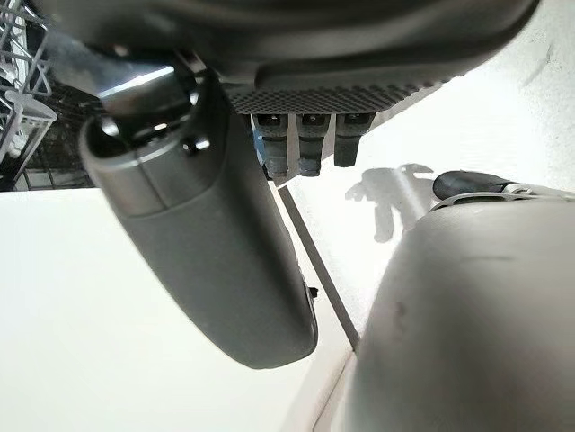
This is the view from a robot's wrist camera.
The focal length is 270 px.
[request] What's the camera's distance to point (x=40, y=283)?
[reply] 27 cm.
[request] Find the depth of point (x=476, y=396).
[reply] 5 cm.
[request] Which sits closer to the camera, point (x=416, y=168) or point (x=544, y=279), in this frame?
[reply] Point (x=544, y=279).
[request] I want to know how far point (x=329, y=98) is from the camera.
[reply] 8 cm.
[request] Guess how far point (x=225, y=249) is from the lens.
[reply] 6 cm.
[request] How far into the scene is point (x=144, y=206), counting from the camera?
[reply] 6 cm.
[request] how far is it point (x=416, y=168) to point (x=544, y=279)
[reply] 61 cm.
